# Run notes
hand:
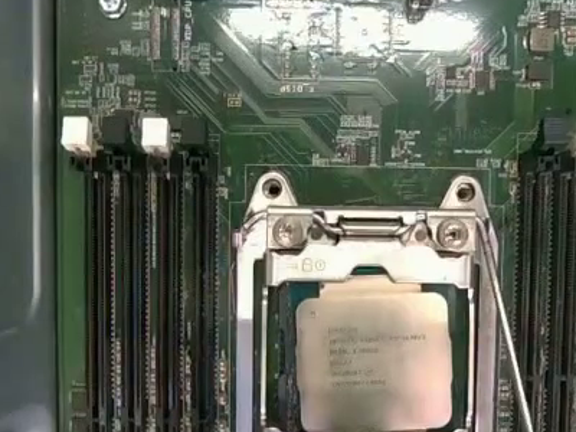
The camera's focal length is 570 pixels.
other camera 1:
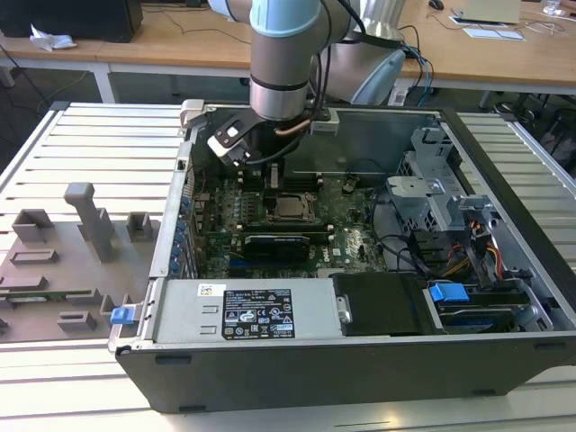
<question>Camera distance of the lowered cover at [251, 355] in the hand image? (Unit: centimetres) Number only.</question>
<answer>16.4</answer>
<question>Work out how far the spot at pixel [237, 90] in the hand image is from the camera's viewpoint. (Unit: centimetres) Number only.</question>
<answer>16.9</answer>
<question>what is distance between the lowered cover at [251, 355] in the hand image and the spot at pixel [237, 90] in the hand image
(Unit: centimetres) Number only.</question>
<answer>7.6</answer>
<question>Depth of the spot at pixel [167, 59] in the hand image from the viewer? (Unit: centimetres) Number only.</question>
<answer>17.0</answer>
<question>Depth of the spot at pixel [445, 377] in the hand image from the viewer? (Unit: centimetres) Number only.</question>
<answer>15.5</answer>
